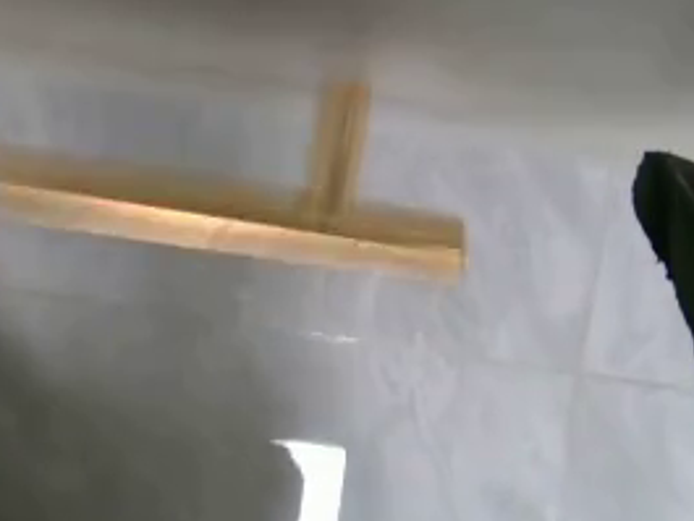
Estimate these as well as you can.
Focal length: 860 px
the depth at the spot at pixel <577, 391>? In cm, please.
66.0 cm.
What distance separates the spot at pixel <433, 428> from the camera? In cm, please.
65.4 cm.
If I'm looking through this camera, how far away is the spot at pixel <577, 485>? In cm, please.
67.9 cm.
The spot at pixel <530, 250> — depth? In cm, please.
62.3 cm.
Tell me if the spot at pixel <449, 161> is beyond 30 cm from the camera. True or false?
True.
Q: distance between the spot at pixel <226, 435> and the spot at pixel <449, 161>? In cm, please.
25.7 cm.
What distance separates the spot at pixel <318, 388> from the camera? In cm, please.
63.7 cm.
